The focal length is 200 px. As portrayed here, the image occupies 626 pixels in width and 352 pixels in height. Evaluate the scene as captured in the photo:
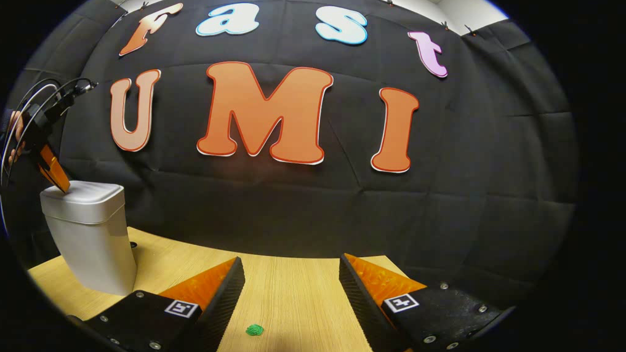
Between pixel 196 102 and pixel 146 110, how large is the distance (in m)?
0.191

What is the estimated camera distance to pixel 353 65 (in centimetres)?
51.4

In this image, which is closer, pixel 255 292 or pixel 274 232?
pixel 255 292

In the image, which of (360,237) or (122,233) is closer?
(122,233)

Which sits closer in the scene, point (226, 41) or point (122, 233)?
point (122, 233)

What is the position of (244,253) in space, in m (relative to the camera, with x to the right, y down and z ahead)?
(-0.221, 0.301, 0.590)

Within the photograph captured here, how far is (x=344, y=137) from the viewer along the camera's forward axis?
0.548 meters

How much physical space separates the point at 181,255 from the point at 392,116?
831 mm

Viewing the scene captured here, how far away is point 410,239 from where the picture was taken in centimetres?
66.9

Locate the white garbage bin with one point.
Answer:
(88, 234)

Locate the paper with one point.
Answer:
(255, 329)

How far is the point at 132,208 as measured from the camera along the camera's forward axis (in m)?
0.489

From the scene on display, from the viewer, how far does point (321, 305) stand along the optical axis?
38.5 cm

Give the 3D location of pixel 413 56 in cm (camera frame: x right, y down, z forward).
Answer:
(40.4, -49.4, 54.1)

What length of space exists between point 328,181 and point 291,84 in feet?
1.076

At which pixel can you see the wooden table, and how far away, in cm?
[295,302], 39.1 cm

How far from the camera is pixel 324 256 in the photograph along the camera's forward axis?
2.071 ft

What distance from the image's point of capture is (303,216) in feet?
1.909

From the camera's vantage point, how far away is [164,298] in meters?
0.060

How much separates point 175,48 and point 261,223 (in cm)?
73.5
